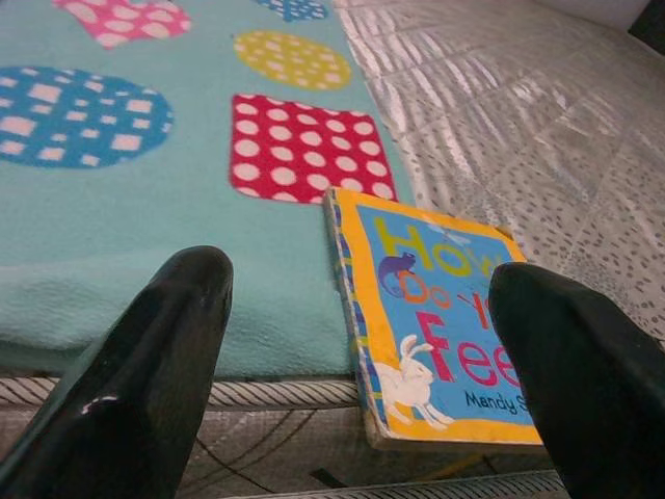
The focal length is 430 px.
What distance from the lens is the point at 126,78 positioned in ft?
1.106

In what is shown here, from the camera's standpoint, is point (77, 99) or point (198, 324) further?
point (77, 99)

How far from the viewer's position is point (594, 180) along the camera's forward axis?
0.491m

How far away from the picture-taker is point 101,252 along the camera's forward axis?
215mm

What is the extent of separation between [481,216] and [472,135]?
14.7 centimetres

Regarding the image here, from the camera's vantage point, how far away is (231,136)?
0.326 meters

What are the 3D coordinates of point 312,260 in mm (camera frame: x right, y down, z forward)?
(-15, 7, 253)

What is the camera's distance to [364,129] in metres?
0.396

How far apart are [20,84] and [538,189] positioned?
1.478 feet

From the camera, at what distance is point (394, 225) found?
0.296m

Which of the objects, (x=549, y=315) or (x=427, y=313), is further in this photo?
(x=427, y=313)

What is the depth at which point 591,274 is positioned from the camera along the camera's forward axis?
1.147ft

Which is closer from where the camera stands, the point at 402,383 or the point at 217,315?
the point at 217,315

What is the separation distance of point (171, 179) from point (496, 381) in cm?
22.8

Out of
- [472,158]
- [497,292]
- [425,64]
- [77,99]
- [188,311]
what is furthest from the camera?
[425,64]

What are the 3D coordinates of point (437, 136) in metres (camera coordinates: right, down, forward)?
(0.105, -0.119, 0.444)

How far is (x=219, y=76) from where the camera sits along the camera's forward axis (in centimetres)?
38.3

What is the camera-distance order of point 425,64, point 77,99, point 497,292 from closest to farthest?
1. point 497,292
2. point 77,99
3. point 425,64

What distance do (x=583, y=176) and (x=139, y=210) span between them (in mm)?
476

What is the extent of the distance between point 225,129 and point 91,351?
29.5 centimetres

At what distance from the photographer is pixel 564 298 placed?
2.92 inches

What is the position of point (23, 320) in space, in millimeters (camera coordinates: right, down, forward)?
(-121, 27, 161)

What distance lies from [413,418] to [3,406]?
16.0 centimetres
